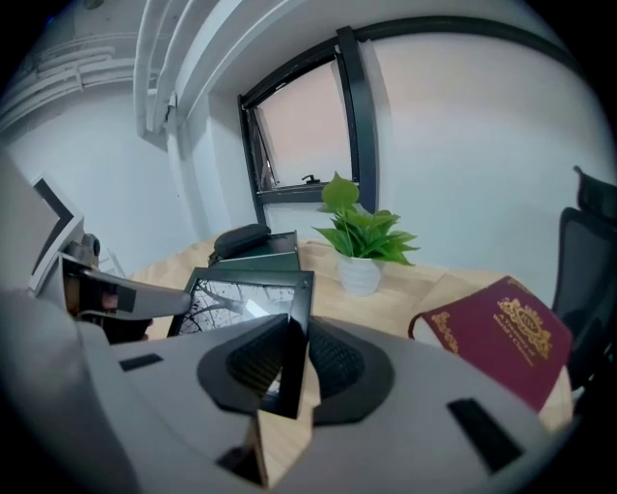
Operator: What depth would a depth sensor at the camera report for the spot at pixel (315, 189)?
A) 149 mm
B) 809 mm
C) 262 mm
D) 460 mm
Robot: B
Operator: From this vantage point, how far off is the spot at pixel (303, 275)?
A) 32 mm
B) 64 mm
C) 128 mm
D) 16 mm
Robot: C
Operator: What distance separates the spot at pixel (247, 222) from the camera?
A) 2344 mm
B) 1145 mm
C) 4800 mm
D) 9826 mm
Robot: B
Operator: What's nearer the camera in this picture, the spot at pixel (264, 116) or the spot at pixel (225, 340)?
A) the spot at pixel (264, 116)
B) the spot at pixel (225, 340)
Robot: B
